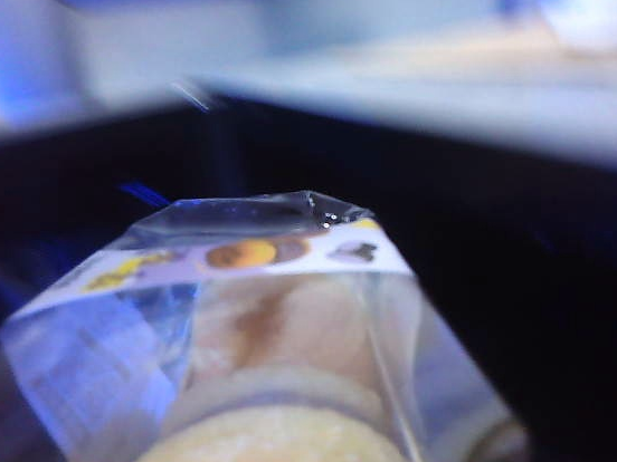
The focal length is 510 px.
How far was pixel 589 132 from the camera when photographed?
122mm

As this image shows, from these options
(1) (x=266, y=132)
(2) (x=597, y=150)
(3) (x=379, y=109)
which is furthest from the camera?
(1) (x=266, y=132)

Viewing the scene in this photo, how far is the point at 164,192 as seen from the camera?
288mm

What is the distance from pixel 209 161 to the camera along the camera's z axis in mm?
287

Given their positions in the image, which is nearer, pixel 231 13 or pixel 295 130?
pixel 295 130

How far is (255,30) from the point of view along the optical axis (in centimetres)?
48.4

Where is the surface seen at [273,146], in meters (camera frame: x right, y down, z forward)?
(-0.016, -0.039, 0.237)

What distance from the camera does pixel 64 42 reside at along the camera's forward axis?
0.391 metres

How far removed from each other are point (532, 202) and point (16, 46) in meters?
0.371

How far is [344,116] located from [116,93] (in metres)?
0.303

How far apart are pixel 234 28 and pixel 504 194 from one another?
392 mm

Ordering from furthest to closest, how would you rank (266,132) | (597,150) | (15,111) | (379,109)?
1. (15,111)
2. (266,132)
3. (379,109)
4. (597,150)

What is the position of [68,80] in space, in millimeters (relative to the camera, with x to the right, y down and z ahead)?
(-183, -115, 398)

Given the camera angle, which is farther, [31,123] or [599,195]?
[31,123]

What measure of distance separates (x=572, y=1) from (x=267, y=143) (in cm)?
61.7

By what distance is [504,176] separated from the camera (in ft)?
0.463

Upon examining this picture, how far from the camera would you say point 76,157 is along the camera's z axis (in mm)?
256

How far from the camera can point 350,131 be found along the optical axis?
0.185 metres

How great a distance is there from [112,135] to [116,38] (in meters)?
0.191

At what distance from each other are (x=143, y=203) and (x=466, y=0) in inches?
21.54

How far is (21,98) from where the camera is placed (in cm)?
37.4

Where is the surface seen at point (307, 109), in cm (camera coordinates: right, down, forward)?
(0.0, -4.8, 20.0)
